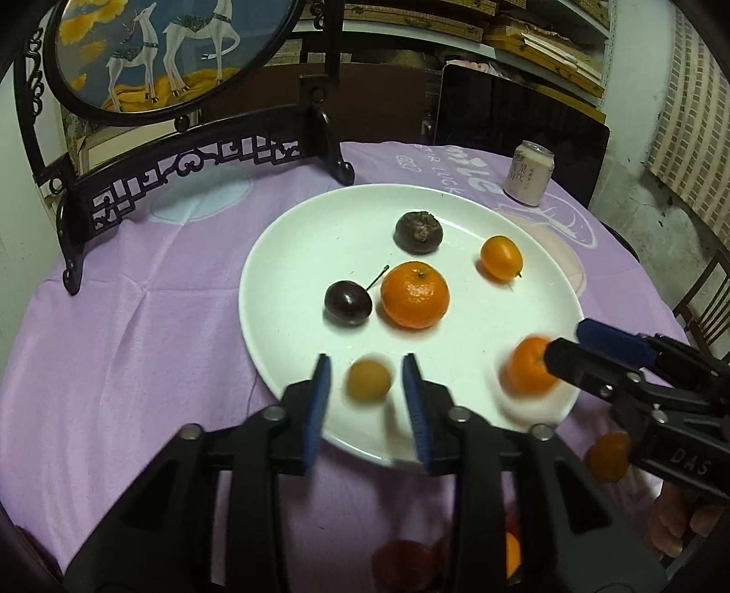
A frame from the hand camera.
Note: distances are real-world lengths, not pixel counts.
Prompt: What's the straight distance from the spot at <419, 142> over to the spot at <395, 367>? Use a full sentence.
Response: The segment joining the spot at <419, 142> and the spot at <395, 367> has a length of 1.03 m.

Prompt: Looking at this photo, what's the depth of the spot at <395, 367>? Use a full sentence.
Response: The z-distance from the camera to the spot at <395, 367> is 0.17 m.

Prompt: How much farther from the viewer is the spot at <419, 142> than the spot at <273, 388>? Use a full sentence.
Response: Seen from the camera, the spot at <419, 142> lies further off than the spot at <273, 388> by about 0.84 m.

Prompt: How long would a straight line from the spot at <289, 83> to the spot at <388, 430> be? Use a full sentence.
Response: The real-world distance between the spot at <289, 83> and the spot at <388, 430> is approximately 1.05 m.

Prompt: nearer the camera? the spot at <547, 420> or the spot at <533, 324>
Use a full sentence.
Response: Between the spot at <547, 420> and the spot at <533, 324>, the one that comes first in depth is the spot at <547, 420>.

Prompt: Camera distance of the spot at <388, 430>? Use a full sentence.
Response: In camera coordinates, the spot at <388, 430> has a depth of 0.13 m.

